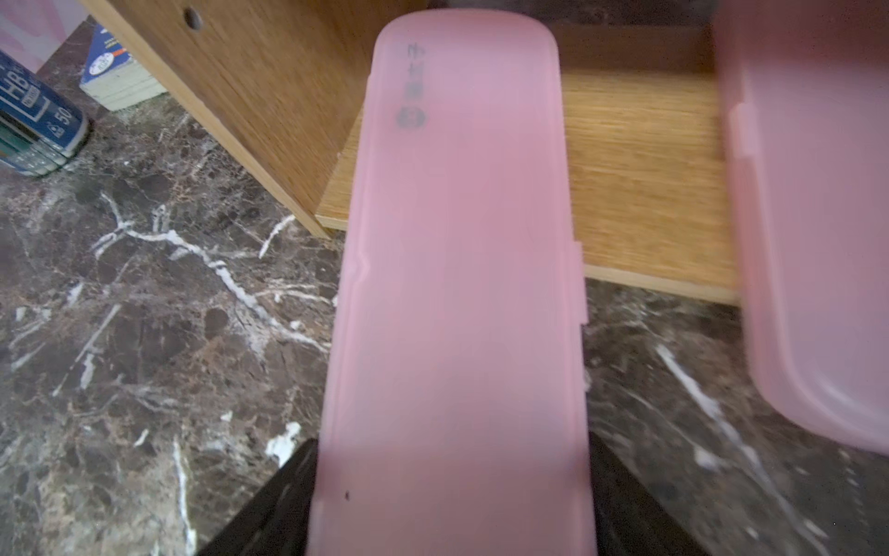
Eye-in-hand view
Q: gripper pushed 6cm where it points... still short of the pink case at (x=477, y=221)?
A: No
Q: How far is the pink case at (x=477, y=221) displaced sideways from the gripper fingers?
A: 1.1cm right
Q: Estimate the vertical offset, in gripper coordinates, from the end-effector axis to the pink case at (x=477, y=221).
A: 5.9cm up
